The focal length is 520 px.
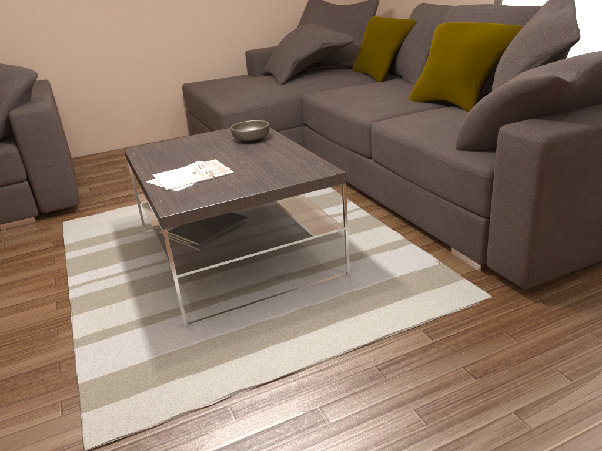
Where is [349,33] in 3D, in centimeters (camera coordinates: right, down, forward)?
(43, -168, 458)

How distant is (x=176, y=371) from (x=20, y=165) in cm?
209

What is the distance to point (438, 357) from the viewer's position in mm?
2057

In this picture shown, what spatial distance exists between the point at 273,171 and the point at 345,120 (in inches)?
42.9

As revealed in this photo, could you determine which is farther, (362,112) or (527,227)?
(362,112)

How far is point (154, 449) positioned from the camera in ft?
5.80

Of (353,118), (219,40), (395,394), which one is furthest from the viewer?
(219,40)

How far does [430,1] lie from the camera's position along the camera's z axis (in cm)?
454

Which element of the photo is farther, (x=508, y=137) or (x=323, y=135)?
(x=323, y=135)

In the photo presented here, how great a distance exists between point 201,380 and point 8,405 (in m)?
0.75

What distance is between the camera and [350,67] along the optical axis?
4709 millimetres

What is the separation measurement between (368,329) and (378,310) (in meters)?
0.14

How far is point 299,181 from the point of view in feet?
7.69

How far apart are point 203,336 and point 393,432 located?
94cm

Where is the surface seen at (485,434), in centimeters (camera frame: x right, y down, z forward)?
(61, 69, 171)

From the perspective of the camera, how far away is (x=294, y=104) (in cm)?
399

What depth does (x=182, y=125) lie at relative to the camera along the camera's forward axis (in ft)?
17.0

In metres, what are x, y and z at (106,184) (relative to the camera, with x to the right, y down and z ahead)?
(-1.55, -0.32, 4.14)

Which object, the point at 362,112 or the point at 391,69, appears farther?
the point at 391,69

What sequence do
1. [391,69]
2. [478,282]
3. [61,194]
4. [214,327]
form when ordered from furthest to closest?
[391,69] → [61,194] → [478,282] → [214,327]

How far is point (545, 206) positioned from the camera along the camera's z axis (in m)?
2.14

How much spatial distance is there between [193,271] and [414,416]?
3.58ft

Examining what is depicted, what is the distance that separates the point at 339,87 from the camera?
162 inches
